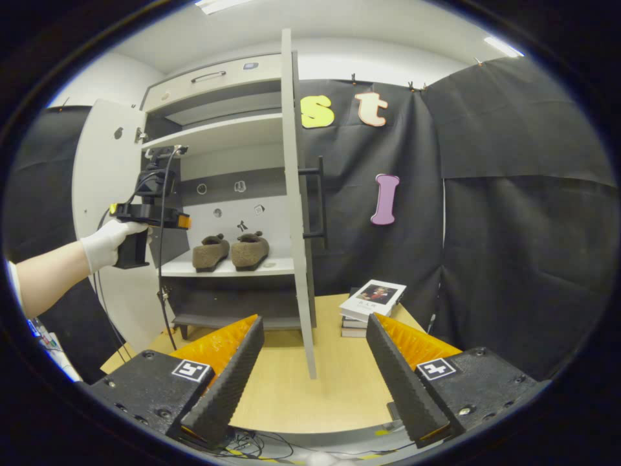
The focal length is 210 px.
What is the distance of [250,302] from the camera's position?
709 mm

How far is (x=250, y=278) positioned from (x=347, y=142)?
0.91 metres

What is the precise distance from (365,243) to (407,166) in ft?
1.78

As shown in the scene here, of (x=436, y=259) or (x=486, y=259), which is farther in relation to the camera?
(x=436, y=259)

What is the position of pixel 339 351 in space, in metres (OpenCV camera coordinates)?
(0.099, 0.460, 0.595)

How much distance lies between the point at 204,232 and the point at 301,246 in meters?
0.69

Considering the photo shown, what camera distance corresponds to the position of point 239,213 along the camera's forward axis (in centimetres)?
80.0

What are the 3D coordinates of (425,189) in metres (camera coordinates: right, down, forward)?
(0.643, -0.280, 1.004)

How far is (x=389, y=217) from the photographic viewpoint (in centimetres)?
104.6

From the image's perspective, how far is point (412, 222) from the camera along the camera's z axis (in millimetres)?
1045

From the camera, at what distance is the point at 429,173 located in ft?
3.22

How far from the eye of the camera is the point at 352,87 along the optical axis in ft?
3.09

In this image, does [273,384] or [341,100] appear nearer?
[273,384]

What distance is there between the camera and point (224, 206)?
787mm

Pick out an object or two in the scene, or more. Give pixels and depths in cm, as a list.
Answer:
- wooden table [310, 394]: 39.9 cm

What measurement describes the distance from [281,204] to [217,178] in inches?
11.69

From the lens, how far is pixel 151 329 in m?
0.41

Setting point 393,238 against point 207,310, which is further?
point 393,238
